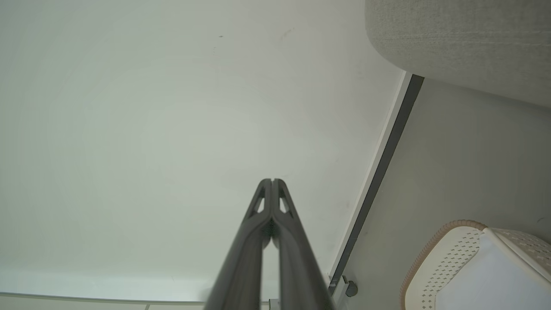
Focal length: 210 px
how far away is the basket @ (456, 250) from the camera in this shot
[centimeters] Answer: 38.4 centimetres
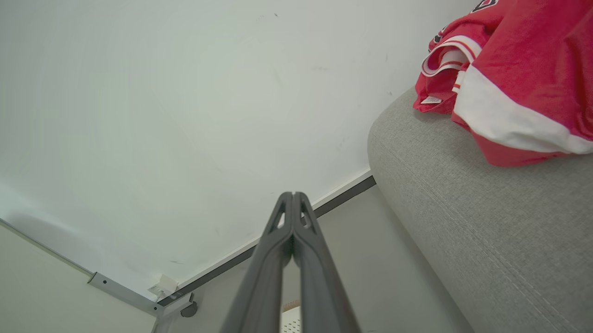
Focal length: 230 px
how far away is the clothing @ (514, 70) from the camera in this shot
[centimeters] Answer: 16.8 centimetres
